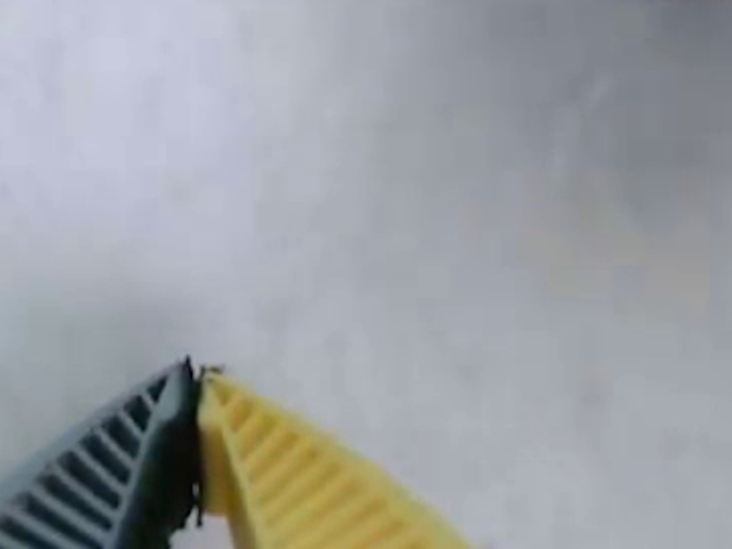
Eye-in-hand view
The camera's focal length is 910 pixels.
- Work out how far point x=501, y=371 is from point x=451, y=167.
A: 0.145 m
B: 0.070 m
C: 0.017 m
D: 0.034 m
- D: 0.034 m
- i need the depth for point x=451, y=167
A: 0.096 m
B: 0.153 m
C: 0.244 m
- B: 0.153 m
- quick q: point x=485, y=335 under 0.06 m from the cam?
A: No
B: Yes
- A: No
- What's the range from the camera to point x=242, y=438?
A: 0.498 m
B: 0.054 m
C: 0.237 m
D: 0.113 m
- D: 0.113 m
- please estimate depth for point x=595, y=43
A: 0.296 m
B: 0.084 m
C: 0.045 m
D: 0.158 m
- D: 0.158 m
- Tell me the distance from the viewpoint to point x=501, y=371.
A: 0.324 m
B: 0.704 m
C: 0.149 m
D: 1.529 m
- C: 0.149 m
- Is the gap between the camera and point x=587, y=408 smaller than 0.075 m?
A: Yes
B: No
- B: No
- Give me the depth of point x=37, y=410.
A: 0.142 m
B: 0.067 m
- A: 0.142 m
